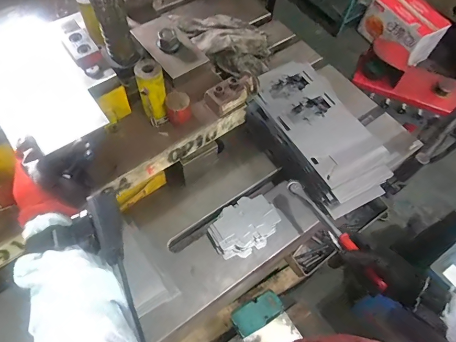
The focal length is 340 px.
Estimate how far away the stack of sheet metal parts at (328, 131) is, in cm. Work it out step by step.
Endpoints: (261, 75), (370, 200)
True size ≈ 33.0 cm
Size in pixels = sqrt((370 - 261)^2 + (200 - 75)^2) = 166 px
Depth = focal length * true size / size in pixels = 340 * 33.0 / 166 = 67.6 cm
